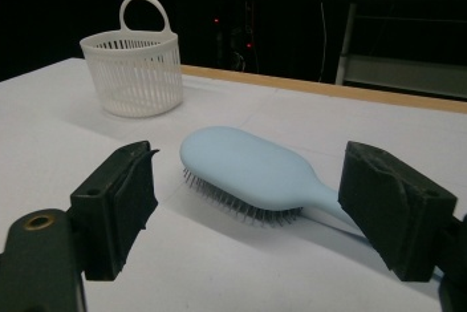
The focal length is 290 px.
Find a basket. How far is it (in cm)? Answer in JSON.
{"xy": [132, 68], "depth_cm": 34.2}
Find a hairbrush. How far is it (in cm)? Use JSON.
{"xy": [248, 170], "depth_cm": 21.6}
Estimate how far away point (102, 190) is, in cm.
6.8
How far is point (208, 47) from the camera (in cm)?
175.5
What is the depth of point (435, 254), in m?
0.070
